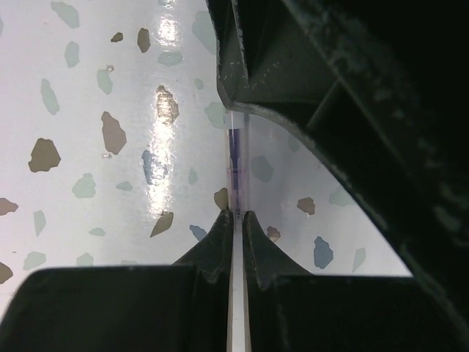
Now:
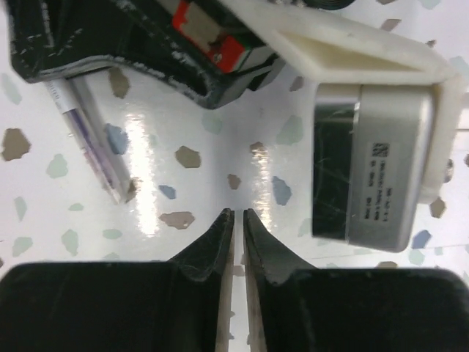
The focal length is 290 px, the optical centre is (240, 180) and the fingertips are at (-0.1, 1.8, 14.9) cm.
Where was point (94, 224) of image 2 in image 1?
[114, 252]
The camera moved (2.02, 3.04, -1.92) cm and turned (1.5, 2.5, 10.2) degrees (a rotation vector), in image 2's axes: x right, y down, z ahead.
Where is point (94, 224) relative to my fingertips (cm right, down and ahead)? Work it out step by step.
In image 1: (114, 252)
Lens distortion: small
Without the rotation = (114, 252) rotated by (-1.5, -2.5, -10.2) degrees = (114, 285)
Disparity in y = 285 - 224 = 61 px
Pixels from centre = 285 - 180 = 105 px
Depth = (focal length × move down - pixels from centre × move ahead) / disparity = (290 × 3.04 - 105 × (-1.92)) / 61 = (881.6 - (-201.6)) / 61 = 1083.2 / 61 = 17.8 cm
Right of the camera = (x - centre x) × depth / focal length = (94 - 240) × 17.8 / 290 = -9.0 cm
Down from the camera = (y - centre y) × depth / focal length = (224 - 180) × 17.8 / 290 = 2.7 cm
From the fingertips = (right, down, depth) - fingertips = (-9.0, 2.7, 17.8) - (-0.1, 1.8, 14.9) = (-8.9, 0.9, 2.9) cm
If I closed now, would that point be between the fingertips? no
